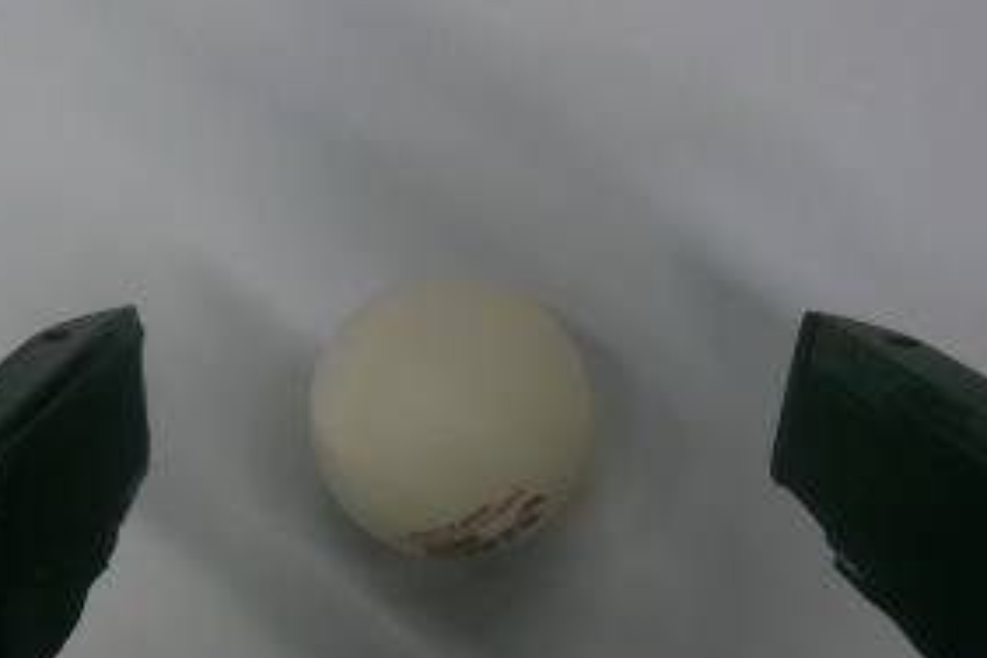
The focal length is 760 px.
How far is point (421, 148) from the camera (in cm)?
14.0
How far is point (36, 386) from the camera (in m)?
0.071
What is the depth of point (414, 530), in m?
0.097
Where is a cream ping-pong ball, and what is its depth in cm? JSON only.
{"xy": [449, 414], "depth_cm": 9.4}
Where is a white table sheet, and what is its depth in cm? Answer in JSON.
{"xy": [379, 68], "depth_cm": 14.4}
